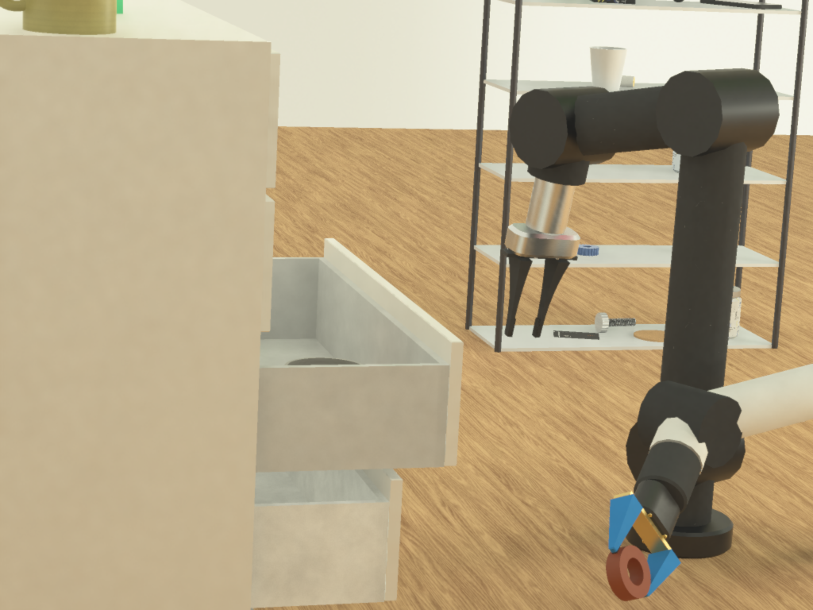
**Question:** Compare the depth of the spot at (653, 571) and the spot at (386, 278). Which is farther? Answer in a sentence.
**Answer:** Of the spot at (653, 571) and the spot at (386, 278), the camera is farther from the spot at (386, 278).

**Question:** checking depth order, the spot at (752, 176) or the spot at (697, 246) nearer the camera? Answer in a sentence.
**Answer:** Between the spot at (752, 176) and the spot at (697, 246), the one closer to the camera is the spot at (697, 246).

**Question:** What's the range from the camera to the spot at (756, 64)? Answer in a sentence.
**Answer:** The spot at (756, 64) lies at roughly 13.0 ft from the camera.

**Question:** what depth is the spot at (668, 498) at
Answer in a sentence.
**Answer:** The spot at (668, 498) sits 7.9 ft from the camera.

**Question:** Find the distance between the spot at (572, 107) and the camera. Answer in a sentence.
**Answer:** From the viewpoint of this photo, the spot at (572, 107) is 9.0 ft away.

